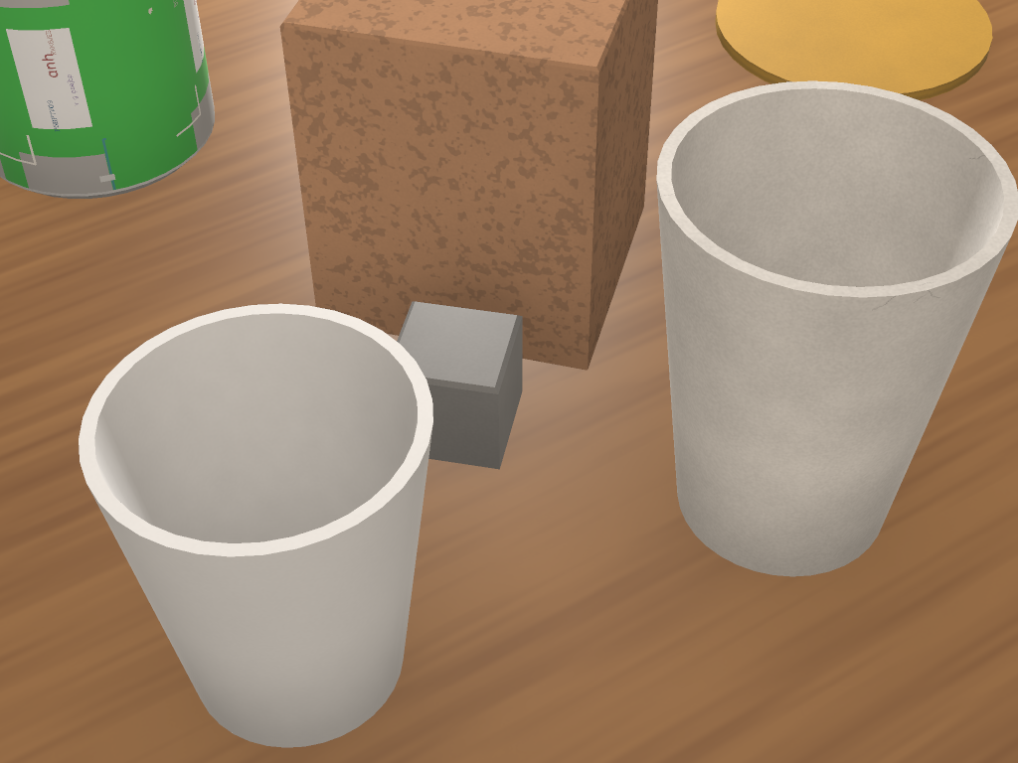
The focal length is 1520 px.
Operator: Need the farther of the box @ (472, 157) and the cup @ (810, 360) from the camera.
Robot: the box
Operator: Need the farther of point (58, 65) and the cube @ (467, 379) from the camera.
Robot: point (58, 65)
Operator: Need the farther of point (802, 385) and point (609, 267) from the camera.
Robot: point (609, 267)
